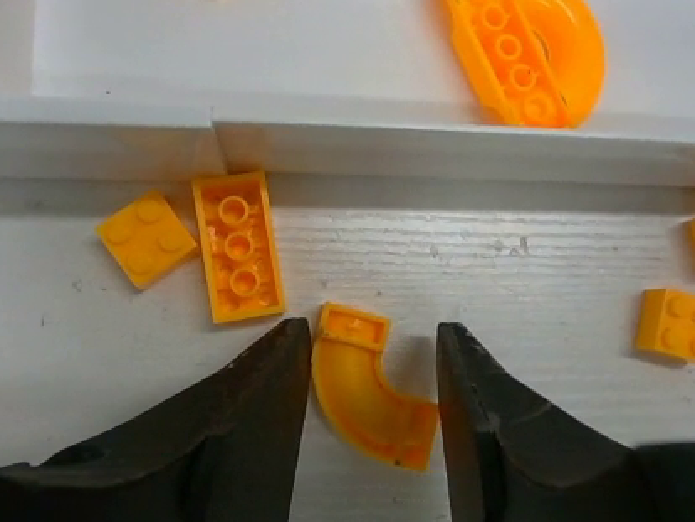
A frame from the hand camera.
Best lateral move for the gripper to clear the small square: right.
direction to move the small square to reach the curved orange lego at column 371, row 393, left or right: right
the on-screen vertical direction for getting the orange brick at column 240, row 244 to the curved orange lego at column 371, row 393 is down
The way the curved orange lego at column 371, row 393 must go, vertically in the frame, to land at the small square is up.
